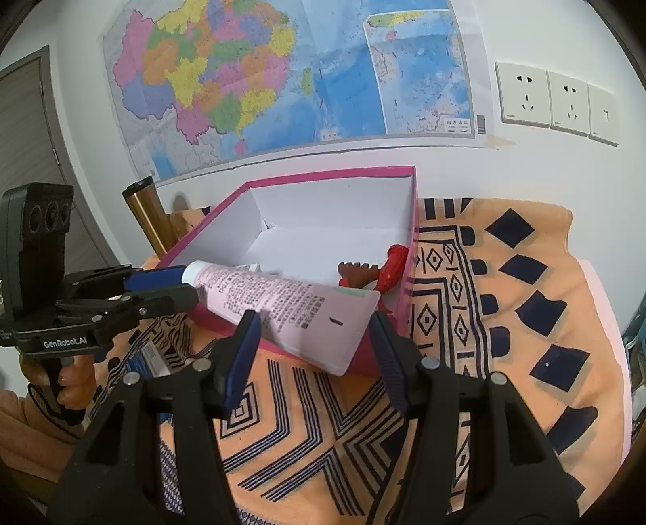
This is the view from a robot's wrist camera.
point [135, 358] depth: 25.3 centimeters
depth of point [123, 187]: 75.2 centimeters
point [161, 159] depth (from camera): 55.5 centimeters
